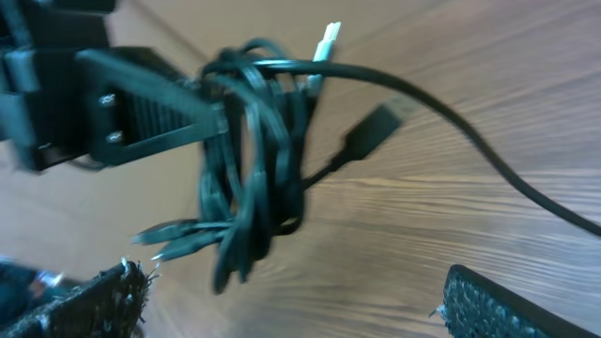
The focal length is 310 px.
How far is the spot at (507, 189) from where the picture was taken? (in centimetres) Leave out the unit. 32.2
Figure out whether the spot at (350, 295) or the spot at (187, 236) is nearer the camera. spot at (187, 236)
Of the spot at (146, 288) and the spot at (76, 149), which has the smaller depth? spot at (146, 288)
quick q: the spot at (434, 44) farther from cam than the spot at (355, 89)? Answer yes or no. no
